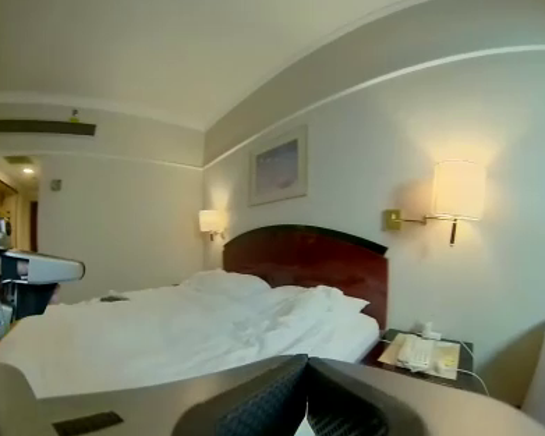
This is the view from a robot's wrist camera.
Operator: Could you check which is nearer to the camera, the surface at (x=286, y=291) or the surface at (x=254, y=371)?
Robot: the surface at (x=254, y=371)
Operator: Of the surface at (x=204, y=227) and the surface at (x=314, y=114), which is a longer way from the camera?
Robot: the surface at (x=204, y=227)
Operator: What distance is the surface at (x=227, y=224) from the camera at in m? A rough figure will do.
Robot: 2.6 m
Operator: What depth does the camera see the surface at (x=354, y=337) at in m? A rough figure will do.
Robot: 0.9 m
